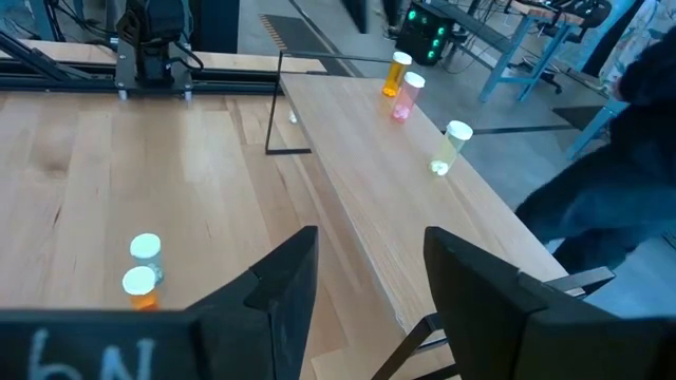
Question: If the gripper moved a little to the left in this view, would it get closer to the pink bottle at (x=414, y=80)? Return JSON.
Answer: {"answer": "no"}

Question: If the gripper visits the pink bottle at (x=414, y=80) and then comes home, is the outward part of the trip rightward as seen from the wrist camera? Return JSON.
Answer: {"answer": "yes"}

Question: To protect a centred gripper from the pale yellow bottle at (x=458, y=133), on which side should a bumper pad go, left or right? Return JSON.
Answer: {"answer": "right"}

